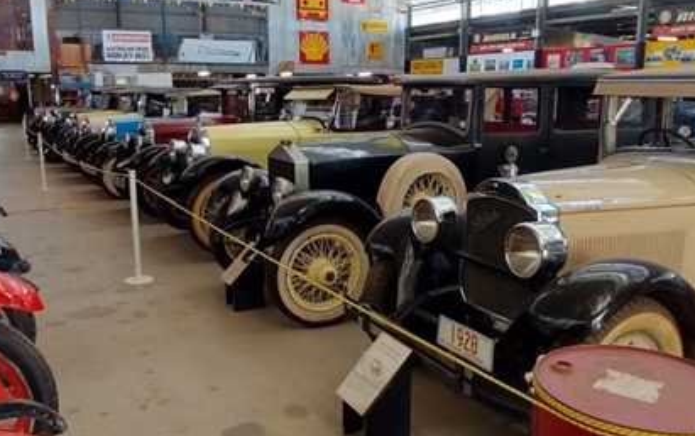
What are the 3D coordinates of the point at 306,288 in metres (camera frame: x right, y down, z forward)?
(-0.29, 0.50, 4.57)

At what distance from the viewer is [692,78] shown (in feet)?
11.4

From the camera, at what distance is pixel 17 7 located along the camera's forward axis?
24.7 meters

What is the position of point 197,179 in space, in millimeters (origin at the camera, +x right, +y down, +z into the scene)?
(-1484, -374, 6301)

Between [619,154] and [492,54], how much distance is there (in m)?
22.0

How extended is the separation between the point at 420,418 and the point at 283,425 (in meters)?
0.69

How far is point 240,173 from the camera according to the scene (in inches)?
215

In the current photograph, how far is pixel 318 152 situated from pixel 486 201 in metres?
2.62

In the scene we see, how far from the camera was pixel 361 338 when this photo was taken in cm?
433

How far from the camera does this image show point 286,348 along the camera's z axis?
163 inches

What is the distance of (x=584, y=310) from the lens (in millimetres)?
2495

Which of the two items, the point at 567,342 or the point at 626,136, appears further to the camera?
the point at 626,136

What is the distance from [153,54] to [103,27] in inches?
101

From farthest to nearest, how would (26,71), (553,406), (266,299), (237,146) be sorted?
(26,71) → (237,146) → (266,299) → (553,406)

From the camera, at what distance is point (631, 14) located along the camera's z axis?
21398mm

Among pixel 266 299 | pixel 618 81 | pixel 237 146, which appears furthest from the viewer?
pixel 237 146

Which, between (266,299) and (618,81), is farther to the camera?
(266,299)

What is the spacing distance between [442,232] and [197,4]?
29.1 m

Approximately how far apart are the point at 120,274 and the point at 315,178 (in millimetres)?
1962

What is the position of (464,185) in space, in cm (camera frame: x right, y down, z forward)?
(97, -28, 543)

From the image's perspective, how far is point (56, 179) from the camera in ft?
38.6

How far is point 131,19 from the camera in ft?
94.4
